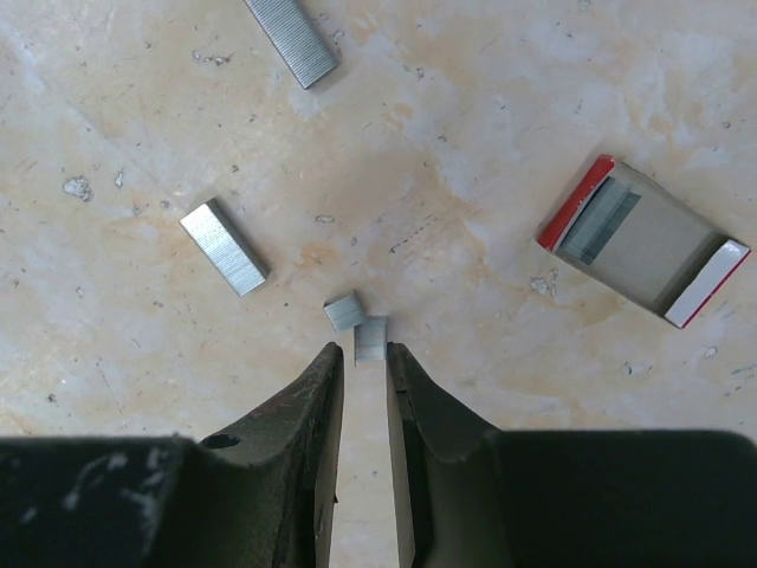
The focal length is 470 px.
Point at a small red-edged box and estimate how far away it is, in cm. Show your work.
Location: (621, 230)
Edges: (614, 287), (675, 199)
Span in the image = sqrt((675 - 614)^2 + (287 - 199)^2) = 107 px
Actual span ≈ 3.8 cm
Depth = focal length * actual span / span in the image = 470 * 3.8 / 107 = 16.7 cm
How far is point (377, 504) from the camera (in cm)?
21.7
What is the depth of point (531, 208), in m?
0.168
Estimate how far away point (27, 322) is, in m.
0.175
